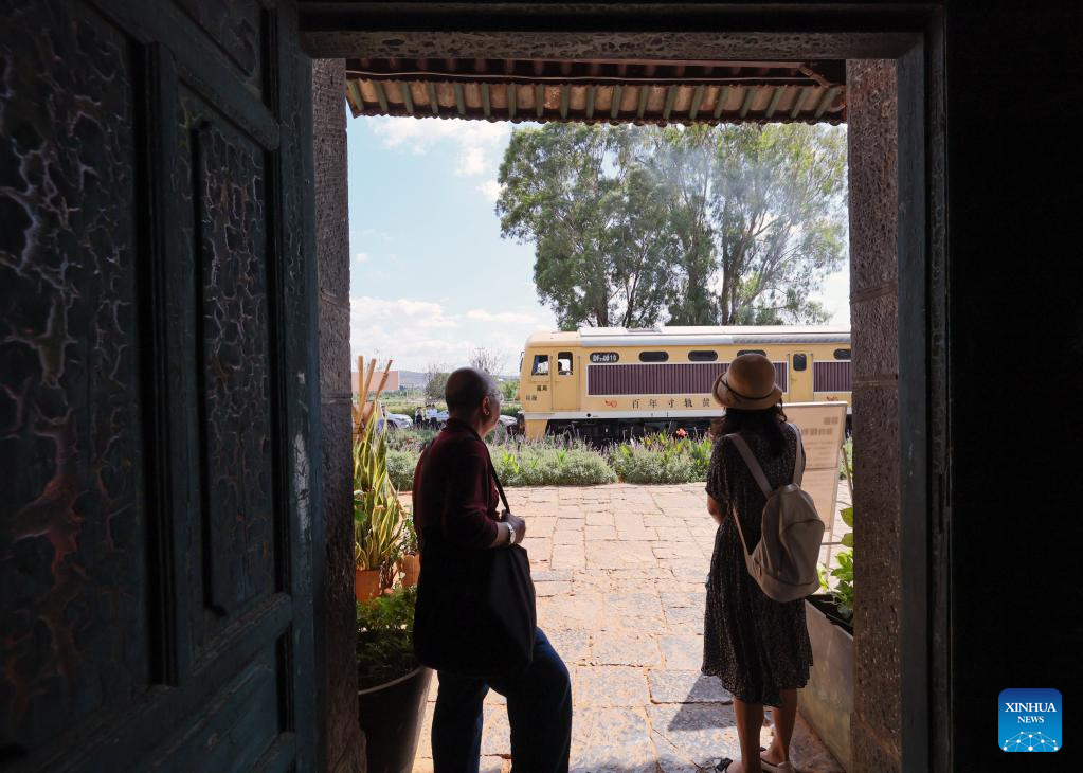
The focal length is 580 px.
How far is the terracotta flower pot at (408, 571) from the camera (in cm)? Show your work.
Edge pixels: (409, 554), (409, 586)
Actual span ~ 21.1 cm
Span in pixels = 586 - 554 = 32 px
Distance = focal length * actual span / span in pixels = 580 * 21.1 / 32 = 382.4 cm
